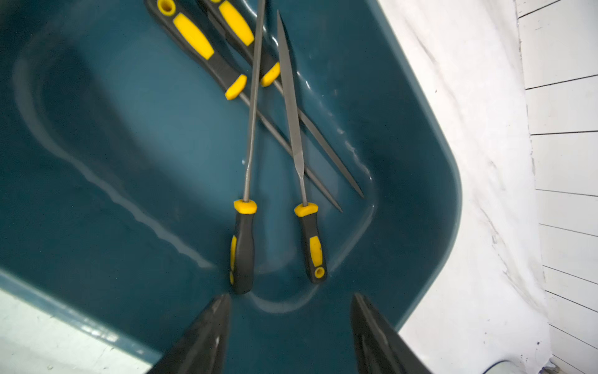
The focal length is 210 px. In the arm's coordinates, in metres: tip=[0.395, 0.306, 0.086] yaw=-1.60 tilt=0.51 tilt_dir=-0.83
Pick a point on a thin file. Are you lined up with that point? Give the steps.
Thin file: at (244, 239)
Going straight down, the gripper lands at: (259, 249)
Error right in the picture ≈ -0.013 m
Error up in the picture ≈ 0.014 m
Picture right, in the arm's axes = (cos(yaw), sin(yaw)) = (cos(-1.60), sin(-1.60)) = (-0.029, -1.000)
Picture up, in the arm's axes = (-sin(yaw), cos(yaw)) = (1.000, -0.029)
Move = error right × picture right + error up × picture up = -0.013 × (-0.029, -1.000) + 0.014 × (1.000, -0.029) = (0.014, 0.013) m
Target = tip + move = (0.395, 0.306) + (0.014, 0.013) = (0.409, 0.319) m
Length of the move = √(0.014² + 0.013²) = 0.019 m
Lined up (within 0.02 m)? 0.019 < 0.02, so yes
